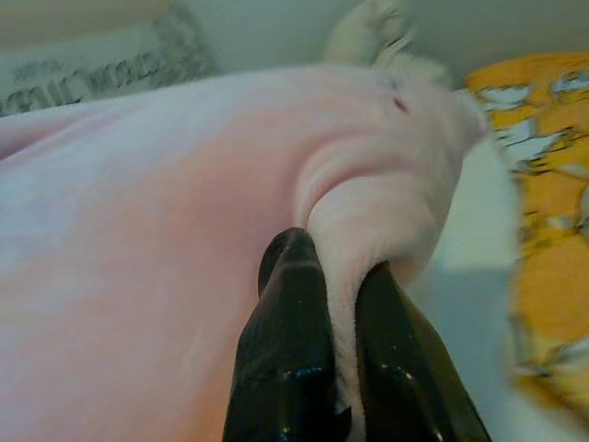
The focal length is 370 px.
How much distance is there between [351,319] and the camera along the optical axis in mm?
63

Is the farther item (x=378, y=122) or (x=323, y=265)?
(x=378, y=122)

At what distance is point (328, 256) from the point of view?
0.07 metres

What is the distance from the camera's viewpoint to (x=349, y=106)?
0.15m

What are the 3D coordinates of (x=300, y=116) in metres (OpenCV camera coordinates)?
(0.003, -0.040, 0.145)

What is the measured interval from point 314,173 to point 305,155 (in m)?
0.01

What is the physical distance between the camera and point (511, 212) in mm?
474

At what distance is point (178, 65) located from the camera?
1.11 m

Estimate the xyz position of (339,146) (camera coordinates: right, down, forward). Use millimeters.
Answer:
(16, -25, 131)

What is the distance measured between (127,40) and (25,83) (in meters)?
0.31

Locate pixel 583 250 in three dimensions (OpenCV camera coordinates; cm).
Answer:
(27.8, 3.0, 35.8)

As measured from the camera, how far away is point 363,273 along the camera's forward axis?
0.07 m

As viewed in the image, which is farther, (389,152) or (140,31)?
(140,31)

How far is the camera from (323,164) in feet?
0.41

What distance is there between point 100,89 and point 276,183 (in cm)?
94.7

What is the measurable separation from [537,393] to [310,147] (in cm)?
26.1

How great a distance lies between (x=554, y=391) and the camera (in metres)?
0.26

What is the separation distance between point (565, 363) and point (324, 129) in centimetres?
26.7

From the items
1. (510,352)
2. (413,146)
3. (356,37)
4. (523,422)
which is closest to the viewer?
(413,146)

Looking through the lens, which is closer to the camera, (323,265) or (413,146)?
(323,265)

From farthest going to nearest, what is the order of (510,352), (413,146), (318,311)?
(510,352), (413,146), (318,311)

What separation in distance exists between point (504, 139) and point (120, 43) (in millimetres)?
928

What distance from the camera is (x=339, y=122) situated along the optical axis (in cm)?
14.4
